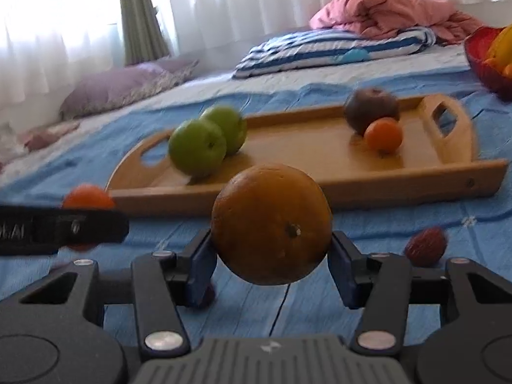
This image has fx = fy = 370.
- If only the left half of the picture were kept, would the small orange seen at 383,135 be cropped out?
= yes
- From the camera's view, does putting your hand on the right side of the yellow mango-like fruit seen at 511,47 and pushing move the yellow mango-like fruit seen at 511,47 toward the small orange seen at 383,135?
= yes
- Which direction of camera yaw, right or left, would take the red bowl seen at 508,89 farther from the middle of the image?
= left
